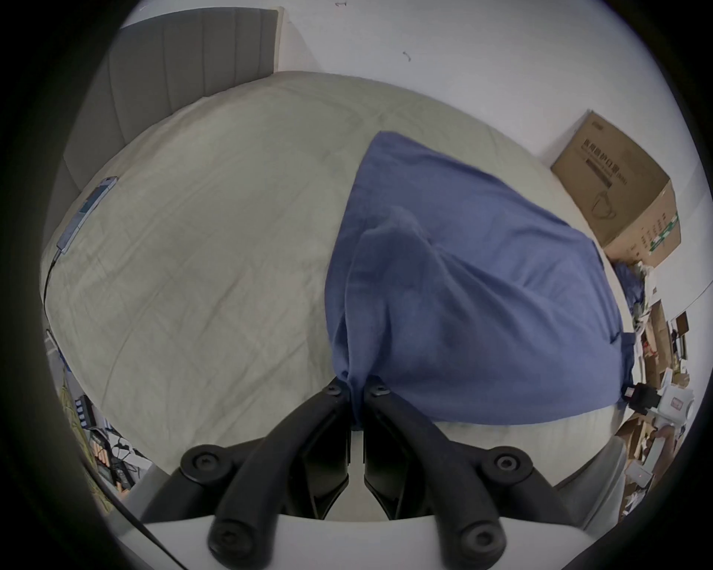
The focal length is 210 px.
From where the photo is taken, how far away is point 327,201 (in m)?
0.17

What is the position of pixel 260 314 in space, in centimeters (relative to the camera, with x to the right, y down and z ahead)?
(-5.9, 1.7, 11.8)

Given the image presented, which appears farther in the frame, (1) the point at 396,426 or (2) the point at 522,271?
(2) the point at 522,271

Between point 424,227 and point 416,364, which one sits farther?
point 424,227

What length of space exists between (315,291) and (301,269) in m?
0.02

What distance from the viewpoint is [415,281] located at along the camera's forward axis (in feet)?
0.51

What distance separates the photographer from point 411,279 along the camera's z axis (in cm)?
15.4

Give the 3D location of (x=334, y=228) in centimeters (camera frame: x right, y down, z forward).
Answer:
(-1.8, -4.6, 16.1)

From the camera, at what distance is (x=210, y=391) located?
0.09 metres

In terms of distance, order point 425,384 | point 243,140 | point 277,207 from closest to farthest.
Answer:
1. point 425,384
2. point 277,207
3. point 243,140

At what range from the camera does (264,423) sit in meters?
0.09

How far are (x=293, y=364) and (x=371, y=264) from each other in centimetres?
8.6

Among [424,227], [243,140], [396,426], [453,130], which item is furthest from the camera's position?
[453,130]

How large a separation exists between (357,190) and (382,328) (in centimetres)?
13.3

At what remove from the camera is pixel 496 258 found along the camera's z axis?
0.631 feet

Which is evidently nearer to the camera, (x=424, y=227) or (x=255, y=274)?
(x=255, y=274)

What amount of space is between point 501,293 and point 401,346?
0.396 feet

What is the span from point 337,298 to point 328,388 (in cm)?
5.9

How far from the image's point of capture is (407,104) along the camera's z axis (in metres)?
0.44

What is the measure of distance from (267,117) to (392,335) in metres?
0.38

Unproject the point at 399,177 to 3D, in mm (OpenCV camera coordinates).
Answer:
(48, -124, 218)

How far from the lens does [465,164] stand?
0.882 ft

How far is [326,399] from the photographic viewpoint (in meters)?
0.08
